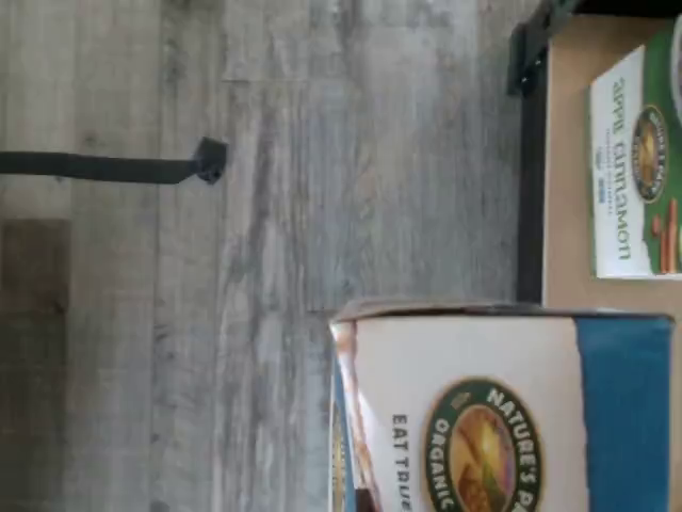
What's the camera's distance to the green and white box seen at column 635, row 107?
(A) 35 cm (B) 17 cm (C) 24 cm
A
